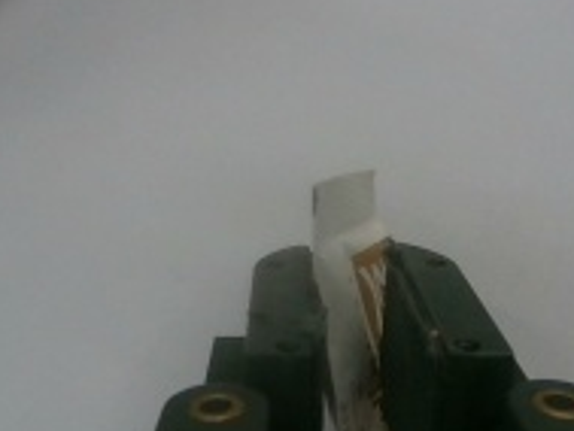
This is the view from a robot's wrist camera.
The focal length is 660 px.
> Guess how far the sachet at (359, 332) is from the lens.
approx. 9.4 cm
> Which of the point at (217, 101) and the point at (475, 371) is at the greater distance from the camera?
the point at (217, 101)
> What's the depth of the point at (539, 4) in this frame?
approx. 21.1 cm
